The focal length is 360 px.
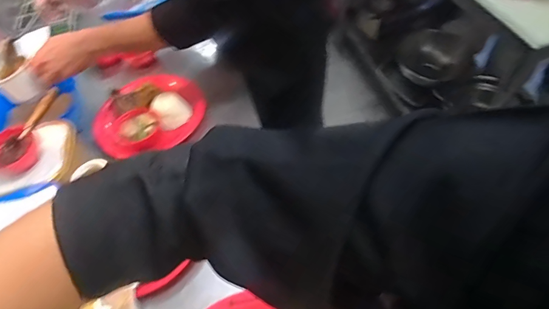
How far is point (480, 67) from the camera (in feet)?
4.83

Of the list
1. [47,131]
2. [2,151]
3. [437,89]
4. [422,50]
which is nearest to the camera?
[2,151]

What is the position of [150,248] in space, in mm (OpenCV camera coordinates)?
(-75, 57, 214)

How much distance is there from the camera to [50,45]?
2.206 ft

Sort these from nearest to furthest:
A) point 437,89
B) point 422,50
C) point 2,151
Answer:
point 2,151 < point 437,89 < point 422,50

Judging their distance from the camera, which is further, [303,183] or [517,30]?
[517,30]

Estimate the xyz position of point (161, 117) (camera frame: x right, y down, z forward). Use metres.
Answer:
(-0.253, -0.082, 0.794)

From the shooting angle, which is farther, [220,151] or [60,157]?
[60,157]

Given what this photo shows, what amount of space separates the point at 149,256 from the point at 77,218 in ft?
0.15

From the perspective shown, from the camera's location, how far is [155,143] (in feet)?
2.49

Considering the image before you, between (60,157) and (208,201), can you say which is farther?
(60,157)

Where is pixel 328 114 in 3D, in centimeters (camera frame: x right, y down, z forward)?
(26.7, -19.6, 175.0)

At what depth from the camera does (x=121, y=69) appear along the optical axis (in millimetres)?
963

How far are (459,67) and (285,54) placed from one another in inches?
38.92

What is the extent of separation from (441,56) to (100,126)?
1481 mm

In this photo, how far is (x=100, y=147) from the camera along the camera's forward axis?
0.77 m

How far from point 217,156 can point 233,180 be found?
1.8cm

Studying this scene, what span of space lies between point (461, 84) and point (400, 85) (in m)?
0.24

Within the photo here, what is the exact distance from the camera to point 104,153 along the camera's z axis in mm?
764

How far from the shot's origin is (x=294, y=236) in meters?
0.18

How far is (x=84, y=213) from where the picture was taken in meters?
0.20

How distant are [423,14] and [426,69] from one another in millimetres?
262

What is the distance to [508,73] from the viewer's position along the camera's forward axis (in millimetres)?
1400
